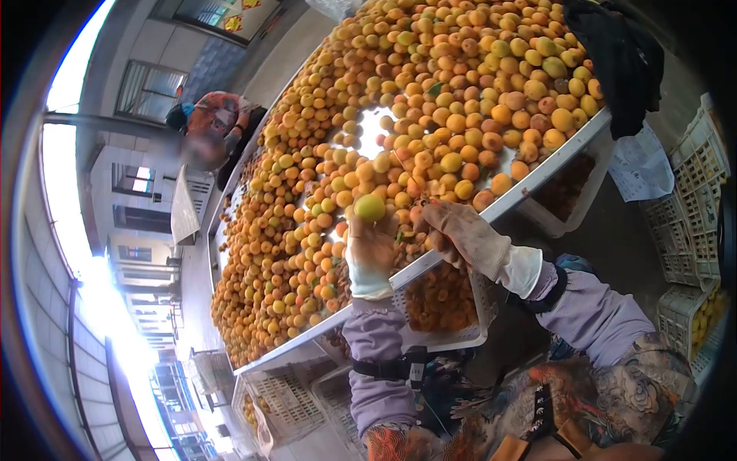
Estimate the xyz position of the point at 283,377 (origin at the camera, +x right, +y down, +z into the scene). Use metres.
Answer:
(-0.439, 0.650, 0.881)

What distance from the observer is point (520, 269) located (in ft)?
0.760

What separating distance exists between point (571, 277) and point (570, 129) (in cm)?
26.7

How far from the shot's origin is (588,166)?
0.531m

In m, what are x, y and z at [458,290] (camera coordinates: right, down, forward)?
(0.248, 0.170, 0.696)

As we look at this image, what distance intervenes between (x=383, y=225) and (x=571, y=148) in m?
0.361

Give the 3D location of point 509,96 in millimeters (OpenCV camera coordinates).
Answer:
(248, -265, 339)

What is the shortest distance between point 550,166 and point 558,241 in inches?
18.10

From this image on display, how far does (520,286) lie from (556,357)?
259 millimetres

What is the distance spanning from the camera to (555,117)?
28.7 centimetres

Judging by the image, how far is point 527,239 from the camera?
0.654 metres

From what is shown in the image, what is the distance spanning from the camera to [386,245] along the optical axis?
1.274 ft

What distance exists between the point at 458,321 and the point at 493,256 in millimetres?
517

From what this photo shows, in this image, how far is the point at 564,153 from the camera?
283 millimetres

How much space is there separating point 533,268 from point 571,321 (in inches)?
3.83

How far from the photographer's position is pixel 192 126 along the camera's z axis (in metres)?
0.898

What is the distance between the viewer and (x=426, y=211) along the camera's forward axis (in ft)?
0.897

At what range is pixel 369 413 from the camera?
26.9 centimetres
